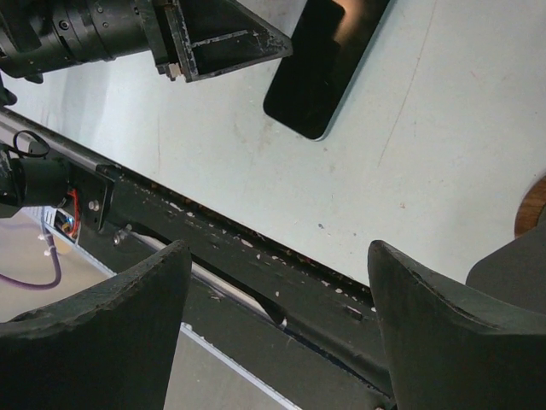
Which is farther away in this picture, the point at (57, 319) or the point at (194, 336)? Format: JSON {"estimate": "point at (194, 336)"}
Which is farther away in this picture, the point at (5, 195) or the point at (70, 330)? Format: JSON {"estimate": "point at (5, 195)"}
Which is farther away in this picture, the point at (113, 297) or the point at (361, 140)? Format: JSON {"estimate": "point at (361, 140)"}
Could you estimate how far the point at (308, 65) is from the camera, in m? Format: JSON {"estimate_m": 0.308}
